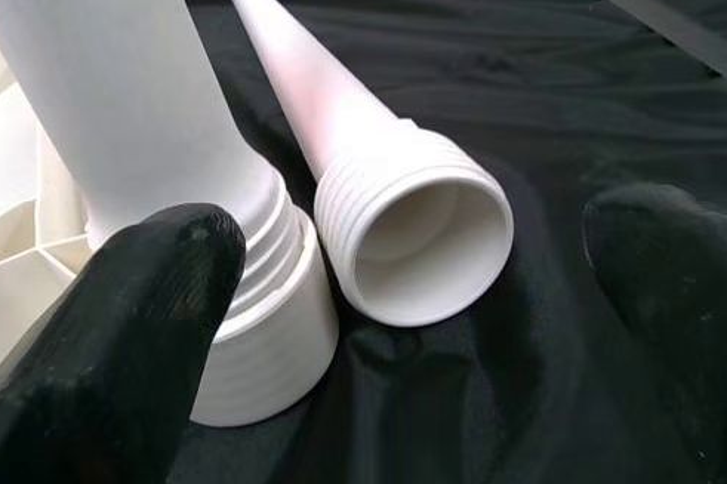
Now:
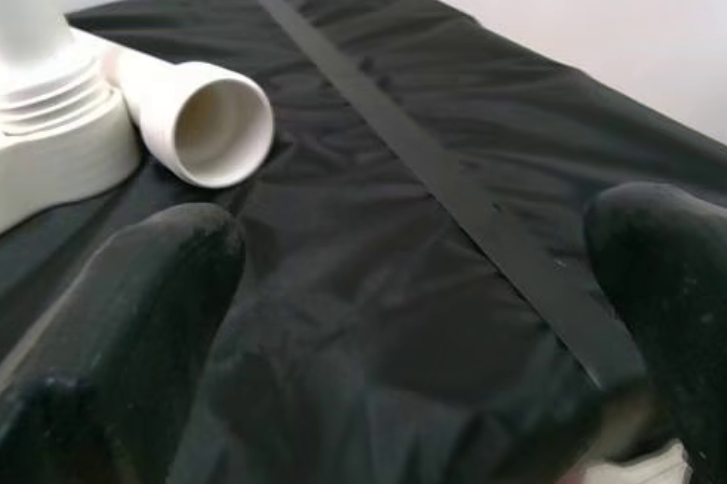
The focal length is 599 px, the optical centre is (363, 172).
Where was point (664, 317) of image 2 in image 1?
on the gripper
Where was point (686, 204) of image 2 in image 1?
on the gripper
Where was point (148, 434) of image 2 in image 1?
on the gripper
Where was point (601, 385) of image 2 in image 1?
out of view
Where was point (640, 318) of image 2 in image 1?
on the gripper
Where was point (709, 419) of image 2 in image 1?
on the gripper
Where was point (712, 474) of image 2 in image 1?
on the gripper
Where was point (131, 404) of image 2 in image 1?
on the gripper
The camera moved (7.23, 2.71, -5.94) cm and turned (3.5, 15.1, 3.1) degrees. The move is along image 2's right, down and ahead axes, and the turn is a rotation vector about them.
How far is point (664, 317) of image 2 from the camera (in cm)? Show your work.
Match in image 1: it moves with the camera, so can't triangulate
Depth ≈ 7.8 cm
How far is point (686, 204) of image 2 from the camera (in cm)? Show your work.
Match in image 1: it moves with the camera, so can't triangulate
Depth ≈ 8.2 cm
